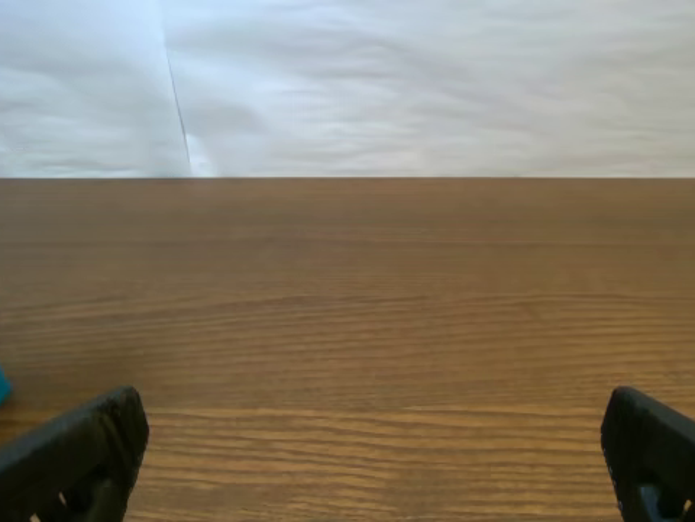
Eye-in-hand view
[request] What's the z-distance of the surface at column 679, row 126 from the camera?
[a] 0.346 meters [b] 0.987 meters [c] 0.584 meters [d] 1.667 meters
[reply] c
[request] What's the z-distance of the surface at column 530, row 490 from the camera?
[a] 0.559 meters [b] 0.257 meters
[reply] b
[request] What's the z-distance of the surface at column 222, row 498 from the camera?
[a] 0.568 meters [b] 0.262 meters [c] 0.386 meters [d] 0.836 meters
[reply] b
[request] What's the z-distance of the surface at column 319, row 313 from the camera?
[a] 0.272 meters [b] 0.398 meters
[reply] b
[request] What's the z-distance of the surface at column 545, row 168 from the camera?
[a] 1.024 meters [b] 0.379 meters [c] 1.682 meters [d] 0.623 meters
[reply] d
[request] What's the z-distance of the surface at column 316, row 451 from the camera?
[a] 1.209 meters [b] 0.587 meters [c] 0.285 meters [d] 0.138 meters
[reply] c
